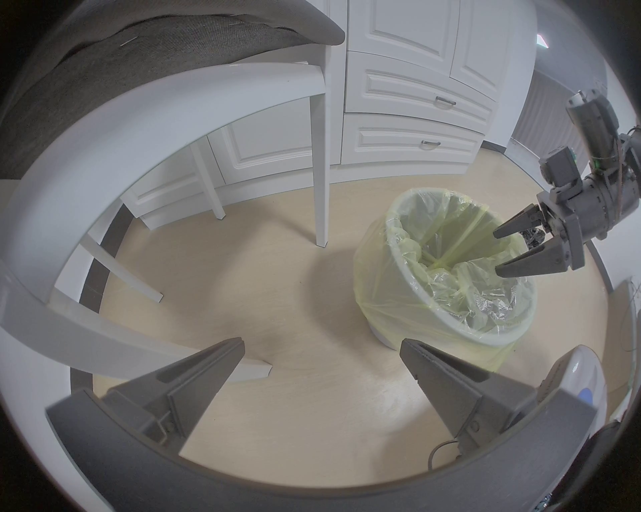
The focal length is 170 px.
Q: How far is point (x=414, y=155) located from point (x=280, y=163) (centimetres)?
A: About 54 centimetres apart.
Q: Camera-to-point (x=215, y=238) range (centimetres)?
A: Approximately 49 centimetres.
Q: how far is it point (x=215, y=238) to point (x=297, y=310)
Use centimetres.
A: I get 35 centimetres.
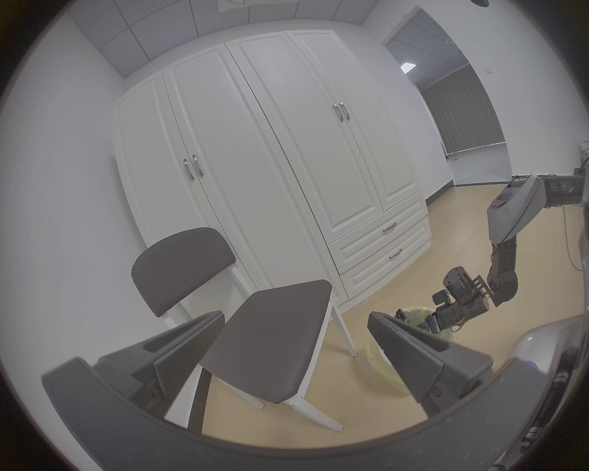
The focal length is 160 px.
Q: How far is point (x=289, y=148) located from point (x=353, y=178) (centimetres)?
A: About 36 centimetres apart.
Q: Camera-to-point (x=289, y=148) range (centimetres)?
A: Approximately 68 centimetres.
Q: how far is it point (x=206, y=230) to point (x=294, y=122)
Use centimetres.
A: I get 64 centimetres.
